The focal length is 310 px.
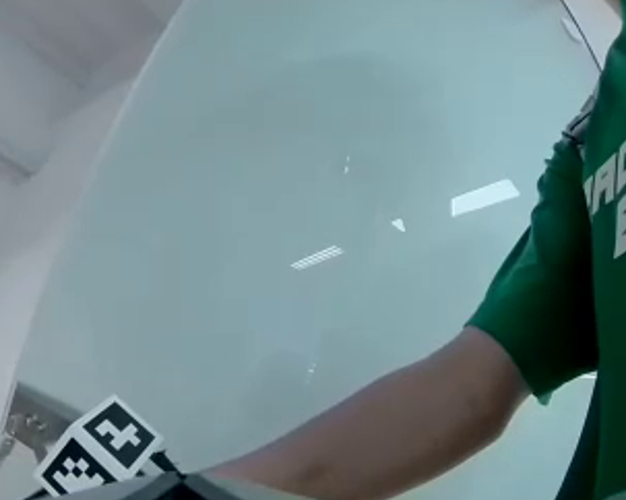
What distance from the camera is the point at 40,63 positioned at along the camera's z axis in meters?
1.80

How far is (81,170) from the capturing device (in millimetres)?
1413

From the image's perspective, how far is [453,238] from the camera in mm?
558

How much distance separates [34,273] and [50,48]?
6.752ft

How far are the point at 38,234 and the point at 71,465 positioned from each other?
71.53 inches

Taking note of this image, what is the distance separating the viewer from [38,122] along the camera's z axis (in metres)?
1.84

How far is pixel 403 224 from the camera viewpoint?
1.939 ft

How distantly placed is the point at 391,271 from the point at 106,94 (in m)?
2.21

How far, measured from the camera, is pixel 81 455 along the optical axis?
155mm

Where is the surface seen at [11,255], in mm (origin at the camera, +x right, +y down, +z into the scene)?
(-1890, -78, 1399)

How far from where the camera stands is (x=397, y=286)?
1.784 feet

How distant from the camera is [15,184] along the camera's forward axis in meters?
1.76

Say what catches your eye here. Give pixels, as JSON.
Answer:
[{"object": "door", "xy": [348, 215]}]

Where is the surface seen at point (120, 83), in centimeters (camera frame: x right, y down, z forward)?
(-113.5, -117.9, 174.9)
